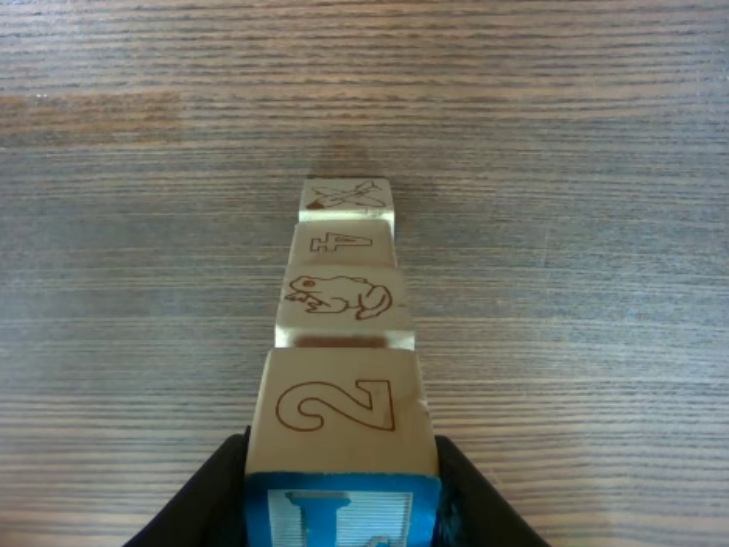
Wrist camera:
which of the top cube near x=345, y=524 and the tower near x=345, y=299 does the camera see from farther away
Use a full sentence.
In this photo, of the top cube near x=345, y=524 and the tower near x=345, y=299, the more distant one is the tower.
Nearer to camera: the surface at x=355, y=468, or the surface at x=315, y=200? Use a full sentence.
Comparing the surface at x=355, y=468 and the surface at x=315, y=200, the smaller distance from the camera belongs to the surface at x=355, y=468.
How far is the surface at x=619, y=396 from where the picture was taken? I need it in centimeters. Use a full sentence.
The z-distance from the camera to the surface at x=619, y=396 is 24.4 cm.
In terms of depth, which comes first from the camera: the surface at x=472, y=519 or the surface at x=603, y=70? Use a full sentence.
Comparing the surface at x=472, y=519 with the surface at x=603, y=70, the nearer to the camera is the surface at x=472, y=519.
